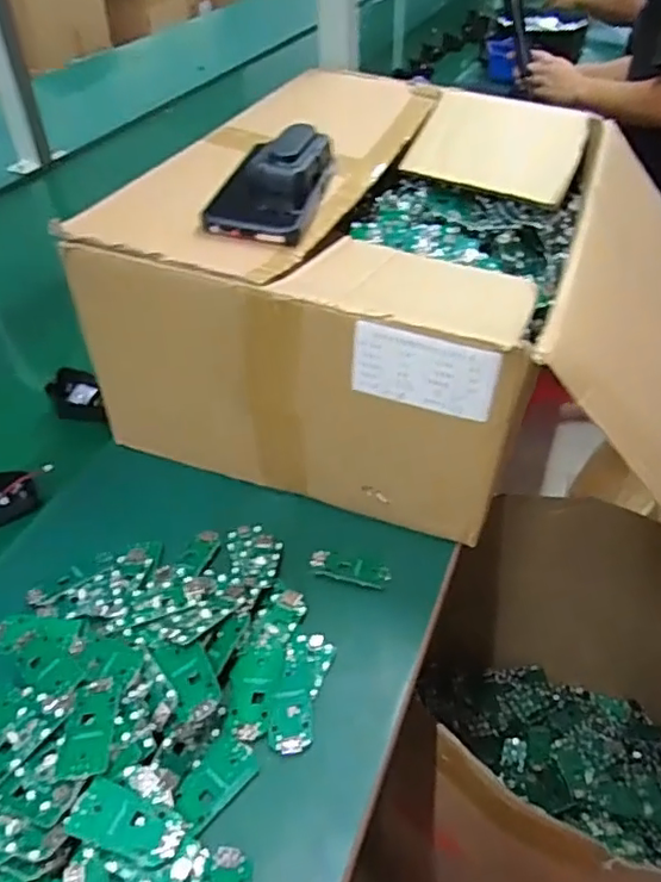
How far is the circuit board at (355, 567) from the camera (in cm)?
54.4
